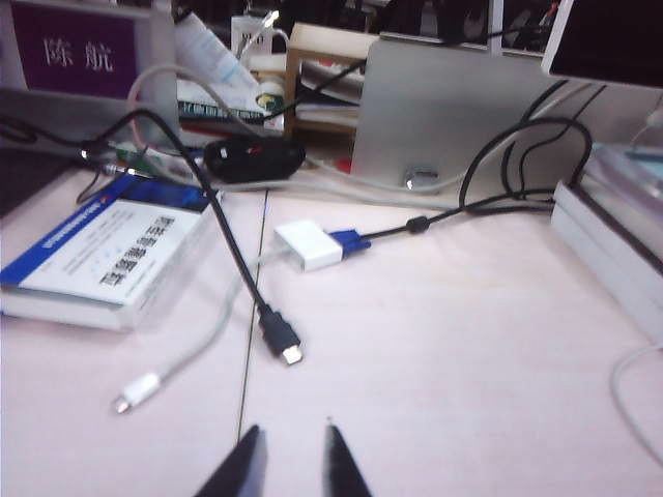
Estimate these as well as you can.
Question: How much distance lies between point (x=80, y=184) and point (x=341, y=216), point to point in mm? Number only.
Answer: 272

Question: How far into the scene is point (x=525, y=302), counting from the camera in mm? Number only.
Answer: 410

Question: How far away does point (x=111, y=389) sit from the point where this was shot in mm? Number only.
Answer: 280

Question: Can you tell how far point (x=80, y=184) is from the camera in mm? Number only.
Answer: 488

